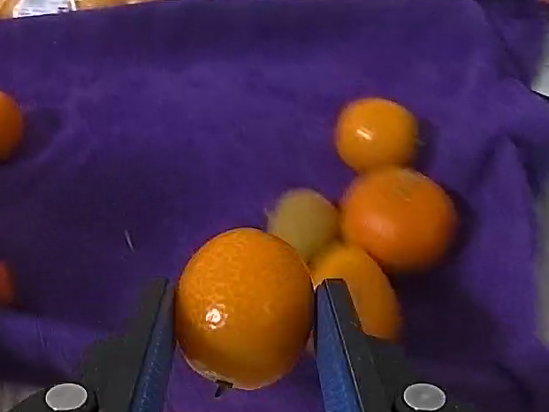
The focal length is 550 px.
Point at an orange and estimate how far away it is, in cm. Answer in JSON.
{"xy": [246, 289], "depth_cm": 10.6}
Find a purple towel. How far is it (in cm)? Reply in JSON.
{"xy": [172, 118], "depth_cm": 28.4}
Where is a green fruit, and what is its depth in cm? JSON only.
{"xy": [305, 217], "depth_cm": 19.6}
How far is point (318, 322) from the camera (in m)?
0.111
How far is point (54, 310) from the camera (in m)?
0.207
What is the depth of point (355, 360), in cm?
8.7
